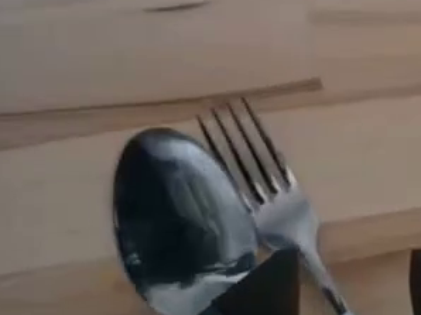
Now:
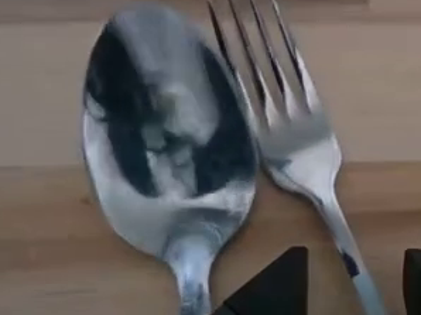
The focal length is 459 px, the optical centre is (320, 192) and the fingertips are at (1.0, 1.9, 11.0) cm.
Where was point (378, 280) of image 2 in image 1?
out of view
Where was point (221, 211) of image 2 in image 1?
[231, 279]
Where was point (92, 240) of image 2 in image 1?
out of view
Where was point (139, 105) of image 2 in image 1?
[159, 210]
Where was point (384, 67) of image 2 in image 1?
[342, 140]
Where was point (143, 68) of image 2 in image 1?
[159, 181]
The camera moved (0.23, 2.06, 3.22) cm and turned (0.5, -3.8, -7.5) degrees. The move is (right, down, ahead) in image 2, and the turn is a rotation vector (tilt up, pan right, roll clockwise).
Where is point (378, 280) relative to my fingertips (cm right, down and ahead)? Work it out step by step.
Match in image 1: out of view, so can't triangulate
Estimated depth ≈ 11.6 cm
Right of the camera = (x − centre x) × depth ÷ focal length = (378 − 320) × 11.6 ÷ 459 = 1.5 cm
Down from the camera = (y − centre y) × depth ÷ focal length = (280 − 192) × 11.6 ÷ 459 = 2.2 cm
Offset = (right, down, depth) − fingertips = (1.5, 2.2, 11.6) − (1.0, 1.9, 11.0) = (0.5, 0.3, 0.6) cm
Would the fingertips close on that exact spot? yes
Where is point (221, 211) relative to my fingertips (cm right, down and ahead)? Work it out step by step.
Match in image 1: (231, 279)
Lens distortion: small
Corrected for the turn = (231, 279) rotated by (-0.5, 3.8, 7.5) degrees = (251, 272)
Disparity in y = 272 − 211 = 61 px
Pixels from centre = 272 − 192 = 80 px
Depth = (focal length × move down − pixels from centre × move ahead) ÷ disparity = (459 × 2.06 − 80 × 3.22) ÷ 61 = (945.54 − 257.6) ÷ 61 = 687.94 ÷ 61 = 11.3 cm
Right of the camera = (x − centre x) × depth ÷ focal length = (221 − 320) × 11.3 ÷ 459 = -2.4 cm
Down from the camera = (y − centre y) × depth ÷ focal length = (211 − 192) × 11.3 ÷ 459 = 0.5 cm
Offset = (right, down, depth) − fingertips = (-2.4, 0.5, 11.3) − (1.0, 1.9, 11.0) = (-3.4, -1.4, 0.3) cm
Would the fingertips close on that exact spot? maybe
